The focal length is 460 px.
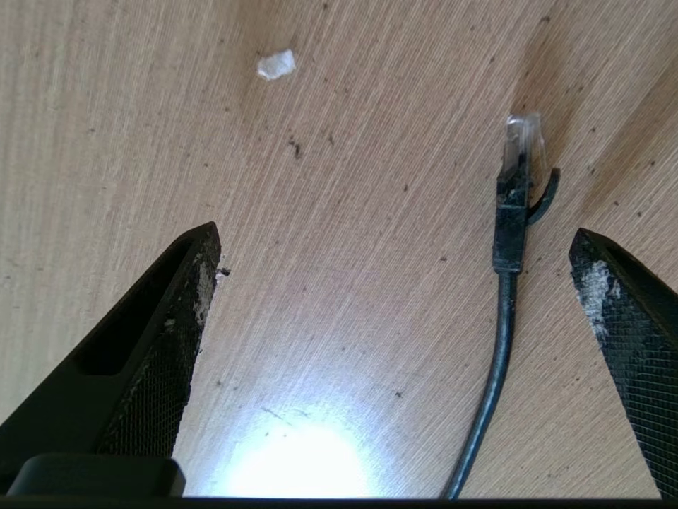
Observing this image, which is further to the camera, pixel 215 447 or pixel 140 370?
pixel 215 447

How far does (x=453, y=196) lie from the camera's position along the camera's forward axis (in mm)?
124

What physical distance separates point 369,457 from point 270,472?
4.5 centimetres

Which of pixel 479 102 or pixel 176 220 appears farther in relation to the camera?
pixel 176 220

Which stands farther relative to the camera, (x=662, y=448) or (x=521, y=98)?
(x=521, y=98)

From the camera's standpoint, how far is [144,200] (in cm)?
14.0

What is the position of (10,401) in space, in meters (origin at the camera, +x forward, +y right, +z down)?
(0.197, -0.137, 0.061)

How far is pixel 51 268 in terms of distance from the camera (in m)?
0.159

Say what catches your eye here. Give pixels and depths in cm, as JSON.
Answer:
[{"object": "small white scrap", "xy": [277, 64], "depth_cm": 11.6}]

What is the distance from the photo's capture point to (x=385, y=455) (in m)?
0.180

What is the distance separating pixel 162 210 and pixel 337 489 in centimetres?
13.6

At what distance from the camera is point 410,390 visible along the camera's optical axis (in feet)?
0.529

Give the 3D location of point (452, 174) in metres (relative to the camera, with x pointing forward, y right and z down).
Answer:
(0.121, 0.030, -0.021)

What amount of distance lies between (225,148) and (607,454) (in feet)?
0.547

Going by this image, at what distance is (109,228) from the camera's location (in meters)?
0.147

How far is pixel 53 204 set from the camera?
5.74 inches

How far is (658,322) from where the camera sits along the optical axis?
0.079 m

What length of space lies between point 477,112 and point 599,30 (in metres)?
0.031
